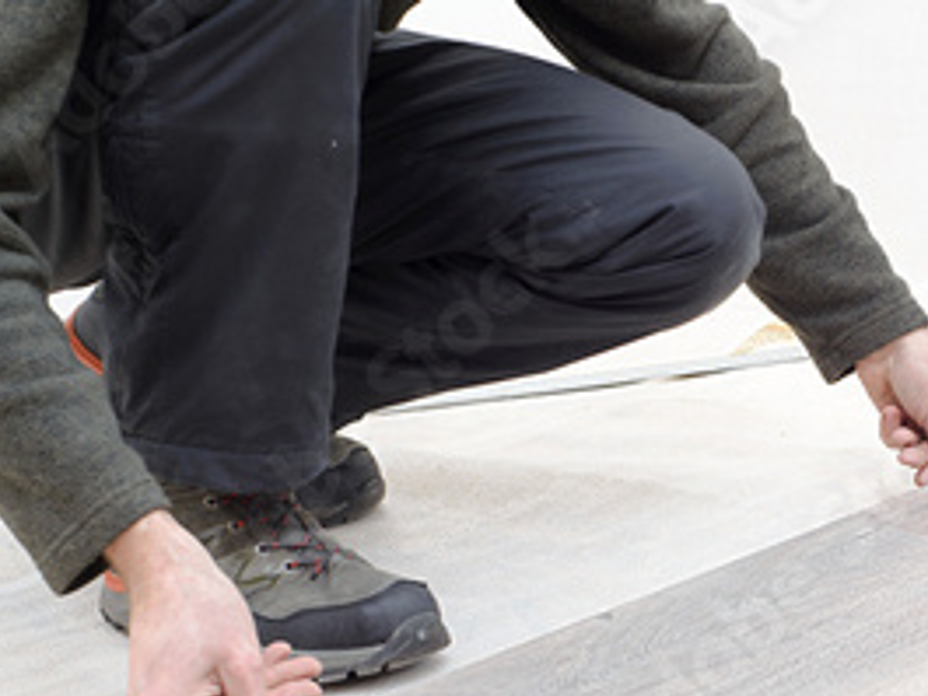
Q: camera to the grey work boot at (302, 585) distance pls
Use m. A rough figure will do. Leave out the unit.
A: 2.2
